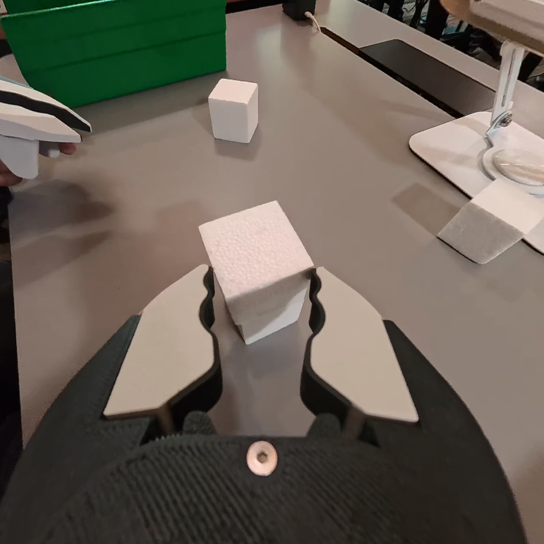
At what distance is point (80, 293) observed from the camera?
22.5cm

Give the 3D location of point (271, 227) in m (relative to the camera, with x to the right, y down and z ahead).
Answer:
(-0.001, -0.024, 0.140)

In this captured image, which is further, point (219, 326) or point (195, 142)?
point (195, 142)

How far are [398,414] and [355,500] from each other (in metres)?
0.03

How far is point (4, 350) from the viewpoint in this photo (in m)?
0.28

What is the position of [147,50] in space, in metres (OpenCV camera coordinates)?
(-0.179, -0.313, 0.371)

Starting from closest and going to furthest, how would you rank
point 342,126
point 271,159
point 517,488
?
point 517,488 < point 271,159 < point 342,126

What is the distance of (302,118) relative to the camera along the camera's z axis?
379 millimetres

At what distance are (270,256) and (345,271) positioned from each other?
0.446 feet

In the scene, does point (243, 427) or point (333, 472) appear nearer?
point (333, 472)

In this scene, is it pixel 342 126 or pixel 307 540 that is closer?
pixel 307 540

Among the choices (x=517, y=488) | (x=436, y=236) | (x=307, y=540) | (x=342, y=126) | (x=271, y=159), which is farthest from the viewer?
(x=342, y=126)

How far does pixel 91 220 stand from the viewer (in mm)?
270

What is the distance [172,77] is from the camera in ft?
1.35

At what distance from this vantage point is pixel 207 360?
0.242 ft

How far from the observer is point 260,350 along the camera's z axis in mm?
204

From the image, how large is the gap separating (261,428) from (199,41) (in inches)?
20.39

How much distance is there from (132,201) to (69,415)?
277mm

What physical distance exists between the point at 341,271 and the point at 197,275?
16.5 centimetres

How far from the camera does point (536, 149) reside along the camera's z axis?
0.34 meters

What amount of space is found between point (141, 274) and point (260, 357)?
13.7 centimetres

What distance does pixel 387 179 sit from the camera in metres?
0.32

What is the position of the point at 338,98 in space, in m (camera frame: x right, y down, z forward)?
(0.101, -0.265, 0.410)
